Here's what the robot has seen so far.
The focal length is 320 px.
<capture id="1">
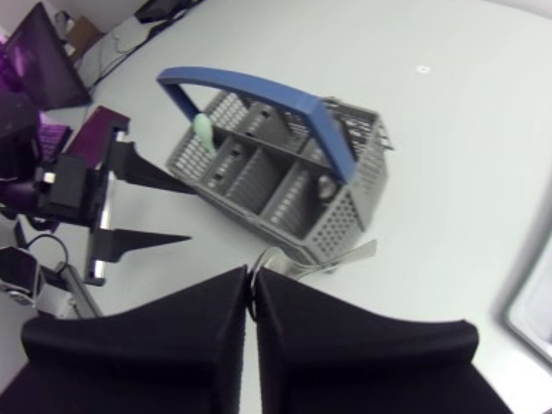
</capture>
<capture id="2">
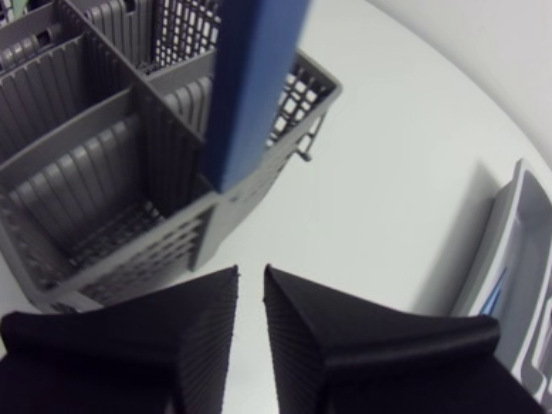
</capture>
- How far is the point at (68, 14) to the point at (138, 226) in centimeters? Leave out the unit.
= 15.8
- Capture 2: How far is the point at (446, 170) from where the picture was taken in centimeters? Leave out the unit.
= 32.5
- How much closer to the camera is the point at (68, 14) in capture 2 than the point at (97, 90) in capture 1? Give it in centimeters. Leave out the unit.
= 76.7
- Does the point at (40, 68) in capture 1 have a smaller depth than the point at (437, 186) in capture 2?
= no
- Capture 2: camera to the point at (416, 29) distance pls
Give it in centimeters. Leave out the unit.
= 46.8
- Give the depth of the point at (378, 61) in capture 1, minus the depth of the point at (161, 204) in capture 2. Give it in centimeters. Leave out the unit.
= 27.4
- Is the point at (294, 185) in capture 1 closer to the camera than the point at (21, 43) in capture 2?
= no
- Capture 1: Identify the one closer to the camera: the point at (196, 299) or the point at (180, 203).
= point at (196, 299)
